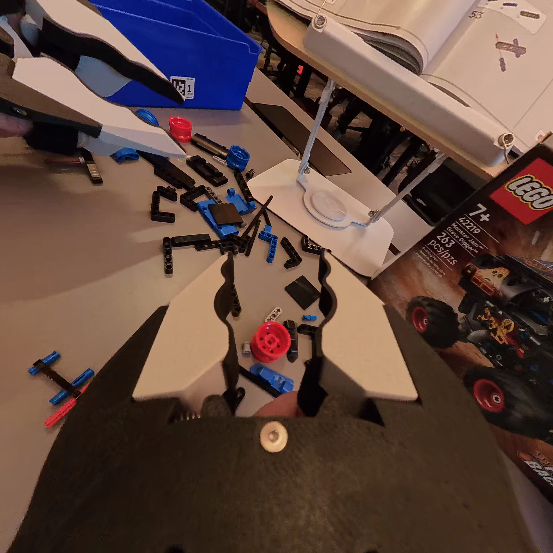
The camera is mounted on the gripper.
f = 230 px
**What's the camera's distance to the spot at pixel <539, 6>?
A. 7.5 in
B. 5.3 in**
A

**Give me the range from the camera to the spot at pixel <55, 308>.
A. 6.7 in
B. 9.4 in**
A

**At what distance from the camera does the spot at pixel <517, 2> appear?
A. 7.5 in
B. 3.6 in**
A

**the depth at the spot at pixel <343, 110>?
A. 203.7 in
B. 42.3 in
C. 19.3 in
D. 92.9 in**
D

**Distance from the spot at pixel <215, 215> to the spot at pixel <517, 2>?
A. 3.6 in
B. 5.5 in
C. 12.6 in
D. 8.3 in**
C

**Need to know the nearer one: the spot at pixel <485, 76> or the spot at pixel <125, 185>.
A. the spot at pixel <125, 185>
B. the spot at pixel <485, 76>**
B

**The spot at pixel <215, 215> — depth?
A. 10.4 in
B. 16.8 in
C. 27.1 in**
A

